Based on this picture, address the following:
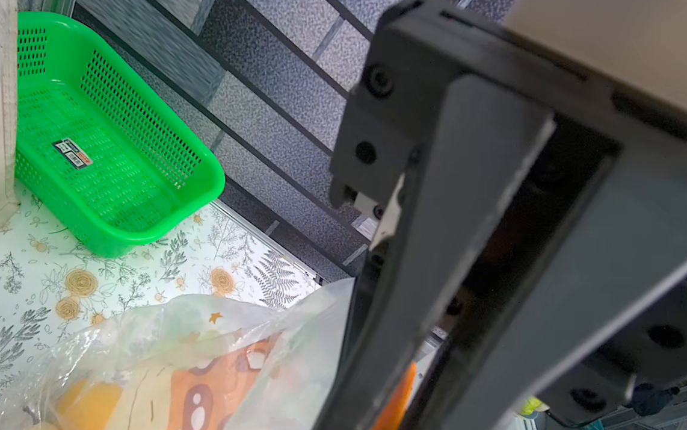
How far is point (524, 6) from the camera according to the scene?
0.112 meters

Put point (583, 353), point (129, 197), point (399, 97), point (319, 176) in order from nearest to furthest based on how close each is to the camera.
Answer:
point (583, 353)
point (399, 97)
point (129, 197)
point (319, 176)

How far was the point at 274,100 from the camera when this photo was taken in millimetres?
720

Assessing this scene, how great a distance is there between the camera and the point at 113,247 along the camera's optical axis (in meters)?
0.489

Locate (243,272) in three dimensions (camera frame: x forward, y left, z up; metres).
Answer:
(0.694, 0.178, -0.096)

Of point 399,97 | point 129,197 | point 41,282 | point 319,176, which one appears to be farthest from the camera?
point 319,176

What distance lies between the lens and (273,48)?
679mm

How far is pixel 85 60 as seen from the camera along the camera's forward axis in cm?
64.6

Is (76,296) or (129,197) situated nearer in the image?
(76,296)

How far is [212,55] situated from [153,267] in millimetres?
351

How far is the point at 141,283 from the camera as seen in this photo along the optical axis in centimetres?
53.9

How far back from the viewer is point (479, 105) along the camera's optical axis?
0.086 m

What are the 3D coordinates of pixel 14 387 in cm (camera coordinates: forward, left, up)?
(35.8, 34.5, -16.8)

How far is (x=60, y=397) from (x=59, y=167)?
33.0 centimetres

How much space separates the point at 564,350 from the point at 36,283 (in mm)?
555

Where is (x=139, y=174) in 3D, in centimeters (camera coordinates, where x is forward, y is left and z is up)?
(65.1, 34.7, 6.4)

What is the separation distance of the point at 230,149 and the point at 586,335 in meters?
0.761

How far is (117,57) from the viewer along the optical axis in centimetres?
64.1

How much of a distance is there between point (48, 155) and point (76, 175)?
0.046 metres

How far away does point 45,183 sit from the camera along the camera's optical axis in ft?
1.510

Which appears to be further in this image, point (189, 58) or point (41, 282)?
point (189, 58)

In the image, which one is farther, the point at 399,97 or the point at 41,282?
the point at 41,282

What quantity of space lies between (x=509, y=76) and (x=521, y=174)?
0.073ft
